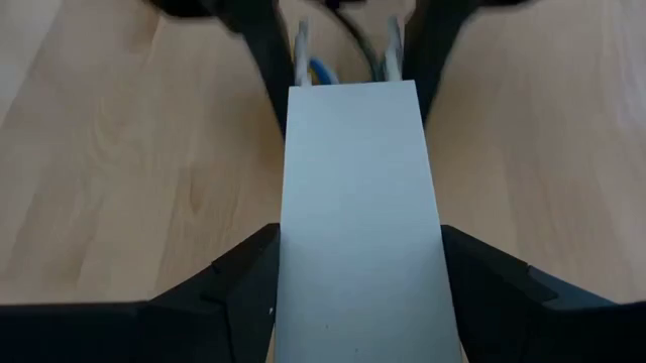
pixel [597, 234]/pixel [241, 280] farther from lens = pixel [597, 234]
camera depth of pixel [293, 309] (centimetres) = 9
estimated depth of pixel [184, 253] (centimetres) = 18
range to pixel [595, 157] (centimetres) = 17
